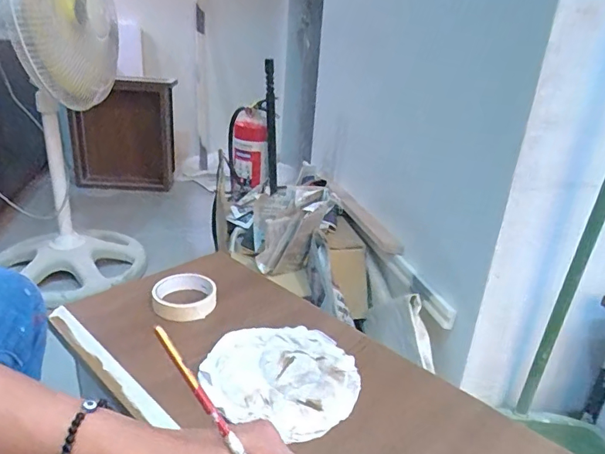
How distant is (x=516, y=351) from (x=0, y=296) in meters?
0.79

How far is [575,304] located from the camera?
31.61 inches

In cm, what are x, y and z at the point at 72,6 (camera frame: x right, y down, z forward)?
(-51.3, -49.1, 104.0)

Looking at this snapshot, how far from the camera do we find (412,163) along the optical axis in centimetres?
138.4

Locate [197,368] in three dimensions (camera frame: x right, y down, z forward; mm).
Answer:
(-121, 164, 539)

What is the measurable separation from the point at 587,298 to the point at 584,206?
0.19 metres

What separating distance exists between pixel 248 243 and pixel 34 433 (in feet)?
2.69

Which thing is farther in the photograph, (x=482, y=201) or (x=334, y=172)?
(x=334, y=172)

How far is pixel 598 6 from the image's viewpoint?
25.73 inches

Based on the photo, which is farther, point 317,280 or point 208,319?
point 317,280

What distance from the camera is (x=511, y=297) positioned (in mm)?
791

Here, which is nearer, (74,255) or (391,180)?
(74,255)

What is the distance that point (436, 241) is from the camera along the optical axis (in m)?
1.48

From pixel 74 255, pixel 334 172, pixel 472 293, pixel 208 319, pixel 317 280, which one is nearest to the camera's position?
pixel 208 319

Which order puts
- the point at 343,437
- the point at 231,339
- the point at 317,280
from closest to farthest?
the point at 343,437 → the point at 231,339 → the point at 317,280

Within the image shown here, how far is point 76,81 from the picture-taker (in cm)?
109.4

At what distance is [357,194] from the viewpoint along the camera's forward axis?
1.66 meters

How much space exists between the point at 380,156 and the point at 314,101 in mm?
460

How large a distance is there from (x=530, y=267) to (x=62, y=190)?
3.888 feet

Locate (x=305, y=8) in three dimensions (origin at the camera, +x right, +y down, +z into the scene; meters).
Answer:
(0.010, -0.813, 1.735)

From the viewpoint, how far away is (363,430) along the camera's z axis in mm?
484

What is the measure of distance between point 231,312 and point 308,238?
337mm

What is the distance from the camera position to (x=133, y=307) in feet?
2.20
